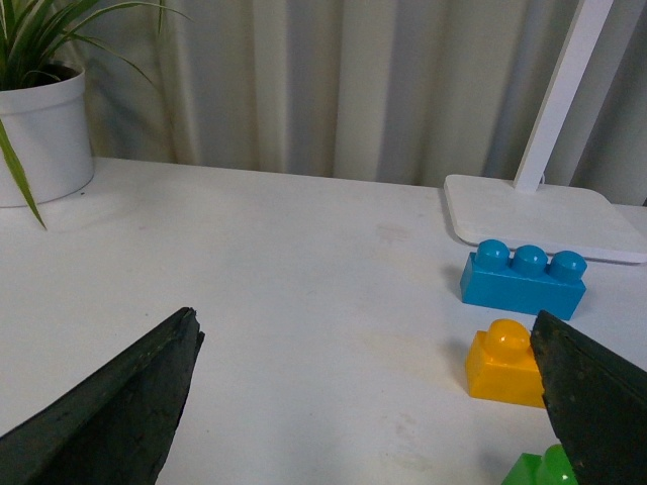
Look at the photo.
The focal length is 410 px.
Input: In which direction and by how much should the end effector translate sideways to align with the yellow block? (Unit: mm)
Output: 110 mm to the right
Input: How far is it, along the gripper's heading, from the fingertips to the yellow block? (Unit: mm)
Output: around 114 mm
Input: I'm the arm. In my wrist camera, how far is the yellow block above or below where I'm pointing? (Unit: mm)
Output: 139 mm down
